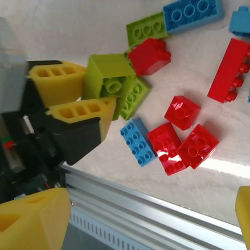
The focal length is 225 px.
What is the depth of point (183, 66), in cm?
28.5
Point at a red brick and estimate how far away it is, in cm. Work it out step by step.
Location: (150, 56)
Edge pixels: (141, 43), (158, 69)
Span in pixels = sqrt((158 - 141)^2 + (69 - 43)^2) = 31 px
Actual span ≈ 4.0 cm
Distance from the camera = focal length * actual span / span in pixels = 225 * 4.0 / 31 = 29.0 cm
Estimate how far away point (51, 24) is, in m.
0.424
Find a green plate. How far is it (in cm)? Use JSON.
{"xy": [134, 97], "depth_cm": 32.1}
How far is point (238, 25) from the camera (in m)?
0.214
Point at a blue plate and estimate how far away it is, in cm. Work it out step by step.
Location: (138, 142)
Edge pixels: (128, 122), (151, 160)
Span in pixels = sqrt((151 - 128)^2 + (160 - 122)^2) = 44 px
Actual span ≈ 6.3 cm
Distance from the camera = focal length * actual span / span in pixels = 225 * 6.3 / 44 = 32.2 cm
